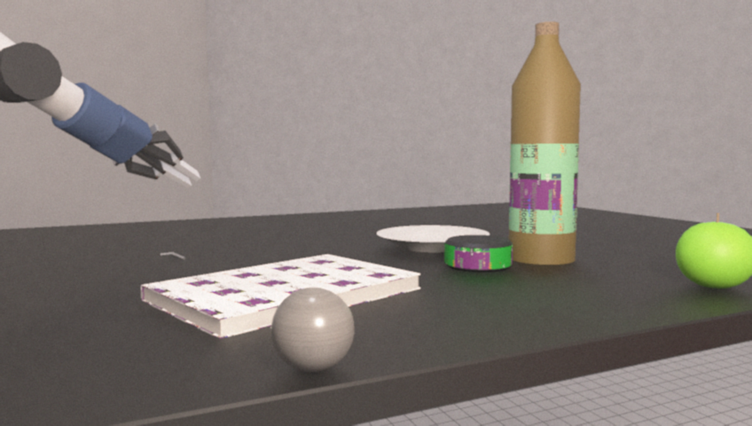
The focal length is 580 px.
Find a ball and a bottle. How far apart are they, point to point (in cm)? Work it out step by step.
Ball: at (312, 329), depth ≈ 36.6 cm
Bottle: at (544, 153), depth ≈ 73.1 cm
Difference in the image plane ≈ 29.5 cm
Depth difference = 73.1 - 36.6 = 36.5 cm
Total distance = √(difference in the image plane² + depth difference²) = √(29.5² + 36.5²) = 46.9 cm
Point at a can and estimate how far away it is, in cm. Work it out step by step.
Location: (479, 253)
Opposite edges: (445, 253), (512, 253)
Apparent span = 512 - 445 = 67 px
True span ≈ 8.1 cm
Depth = focal length × true span / apparent span = 580 × 8.1 / 67 = 70.1 cm
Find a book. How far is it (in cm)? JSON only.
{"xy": [267, 287], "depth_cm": 56.6}
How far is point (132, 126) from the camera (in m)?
0.807
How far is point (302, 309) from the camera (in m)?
0.372
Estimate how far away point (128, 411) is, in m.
0.335
